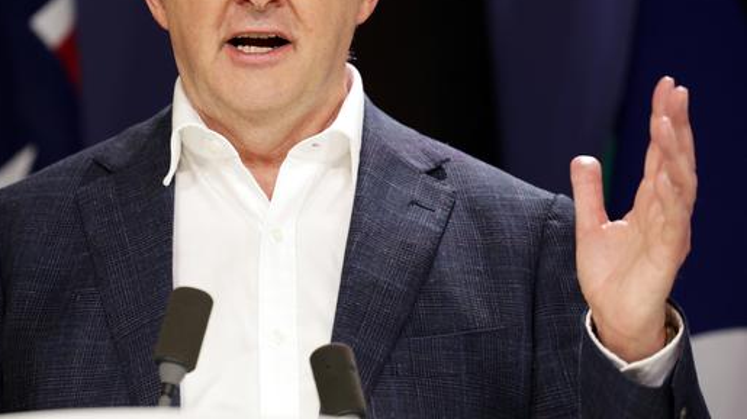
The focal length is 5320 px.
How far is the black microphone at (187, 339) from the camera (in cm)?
345.8
